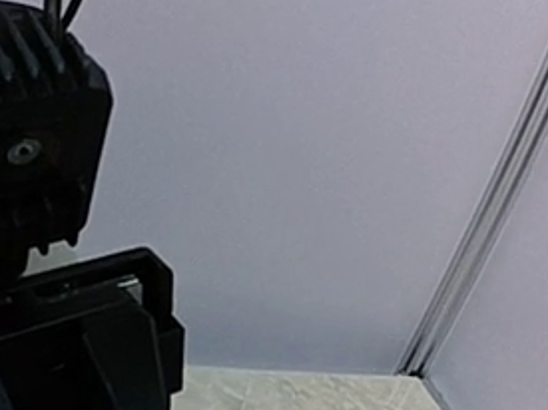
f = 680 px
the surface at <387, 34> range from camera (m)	0.71
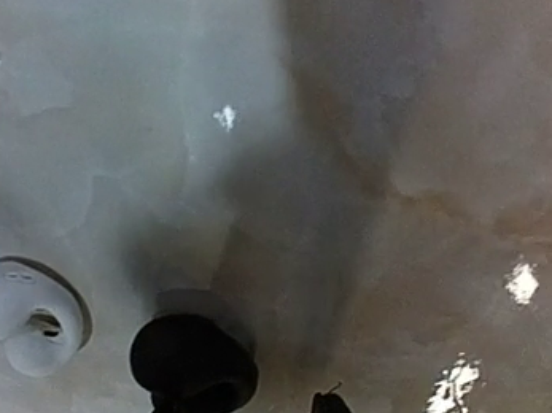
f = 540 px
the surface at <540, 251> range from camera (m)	0.08
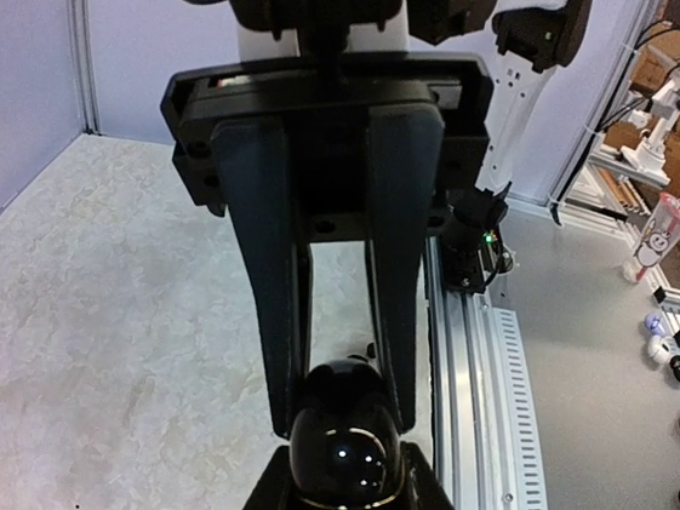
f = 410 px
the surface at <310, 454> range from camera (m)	0.08
